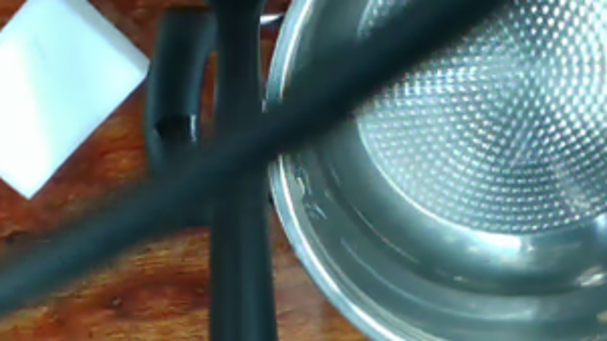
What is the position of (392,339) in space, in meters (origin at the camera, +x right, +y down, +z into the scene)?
(0.044, 0.084, 0.455)

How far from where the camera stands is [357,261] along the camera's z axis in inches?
18.78

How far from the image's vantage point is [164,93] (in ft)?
1.303

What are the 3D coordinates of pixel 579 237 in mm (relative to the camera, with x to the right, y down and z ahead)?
(157, 38, 529)

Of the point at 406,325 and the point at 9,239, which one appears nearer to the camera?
the point at 406,325

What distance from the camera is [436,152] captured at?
514 millimetres

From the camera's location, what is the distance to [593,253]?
1.726 feet

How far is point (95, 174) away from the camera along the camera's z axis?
1.723 ft

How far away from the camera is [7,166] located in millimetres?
491

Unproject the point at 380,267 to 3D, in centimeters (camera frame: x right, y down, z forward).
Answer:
(4.1, 5.2, 48.9)

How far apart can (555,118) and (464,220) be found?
76 millimetres

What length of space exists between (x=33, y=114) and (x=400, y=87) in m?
0.199

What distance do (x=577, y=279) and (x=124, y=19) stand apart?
0.956ft

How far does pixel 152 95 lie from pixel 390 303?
0.555 ft

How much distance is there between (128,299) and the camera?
0.556m

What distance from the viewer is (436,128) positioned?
51.0cm

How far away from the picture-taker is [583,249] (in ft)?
1.733

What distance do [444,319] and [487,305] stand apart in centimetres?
3.4

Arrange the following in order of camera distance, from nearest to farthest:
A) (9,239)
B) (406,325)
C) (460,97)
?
(406,325), (460,97), (9,239)

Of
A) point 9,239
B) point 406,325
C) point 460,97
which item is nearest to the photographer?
point 406,325

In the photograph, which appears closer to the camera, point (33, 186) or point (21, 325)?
point (33, 186)

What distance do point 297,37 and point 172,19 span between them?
0.055 meters
